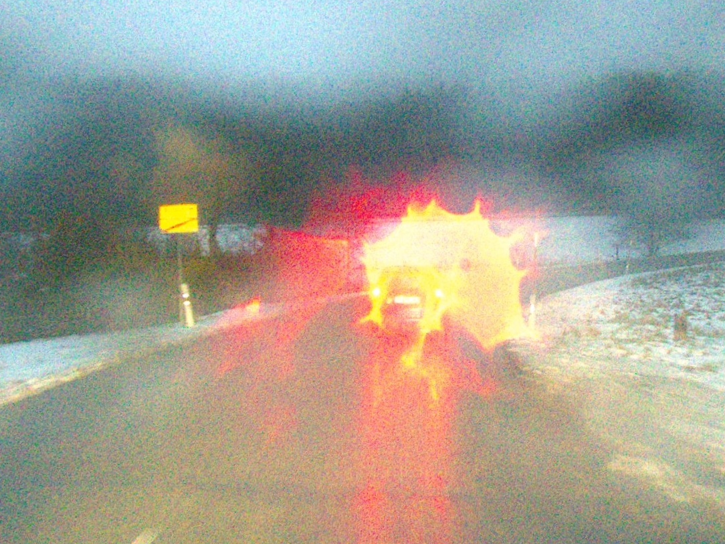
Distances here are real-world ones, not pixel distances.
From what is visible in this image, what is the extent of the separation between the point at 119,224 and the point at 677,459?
17467mm

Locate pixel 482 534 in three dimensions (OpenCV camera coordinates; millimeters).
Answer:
(732, 1530, 6562)

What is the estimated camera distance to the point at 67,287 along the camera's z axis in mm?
36623

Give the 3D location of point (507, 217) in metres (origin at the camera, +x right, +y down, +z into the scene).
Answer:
(3.25, -1.15, 24.15)

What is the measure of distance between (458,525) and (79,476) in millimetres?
2971

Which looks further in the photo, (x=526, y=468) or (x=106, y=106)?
(x=106, y=106)

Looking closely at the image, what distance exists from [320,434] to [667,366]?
870 cm

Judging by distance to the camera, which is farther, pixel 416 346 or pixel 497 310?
pixel 497 310

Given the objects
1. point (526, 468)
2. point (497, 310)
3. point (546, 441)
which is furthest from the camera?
point (497, 310)

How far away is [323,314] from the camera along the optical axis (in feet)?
71.2

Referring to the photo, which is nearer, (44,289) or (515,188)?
(515,188)

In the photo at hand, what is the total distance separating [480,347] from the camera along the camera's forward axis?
21.6m

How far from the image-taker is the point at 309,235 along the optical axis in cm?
4742

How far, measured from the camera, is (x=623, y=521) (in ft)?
23.5

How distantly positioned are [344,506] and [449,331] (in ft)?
46.8

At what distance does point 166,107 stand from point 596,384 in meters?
13.4

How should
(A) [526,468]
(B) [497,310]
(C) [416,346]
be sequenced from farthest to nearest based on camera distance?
(B) [497,310] → (C) [416,346] → (A) [526,468]

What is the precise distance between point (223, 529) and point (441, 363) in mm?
10949

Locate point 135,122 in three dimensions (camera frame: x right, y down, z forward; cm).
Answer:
(-511, -320, 2449)

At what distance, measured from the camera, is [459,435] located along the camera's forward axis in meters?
10.2

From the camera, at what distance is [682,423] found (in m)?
11.3

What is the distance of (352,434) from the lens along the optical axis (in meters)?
10.3

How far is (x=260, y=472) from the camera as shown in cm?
855
